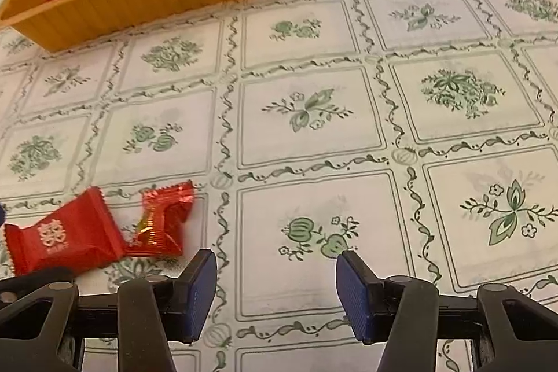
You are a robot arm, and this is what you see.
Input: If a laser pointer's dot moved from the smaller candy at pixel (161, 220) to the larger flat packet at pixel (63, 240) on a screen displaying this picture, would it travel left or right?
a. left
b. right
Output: a.
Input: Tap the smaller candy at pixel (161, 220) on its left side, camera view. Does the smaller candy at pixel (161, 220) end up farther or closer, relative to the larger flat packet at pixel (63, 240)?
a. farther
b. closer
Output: a.
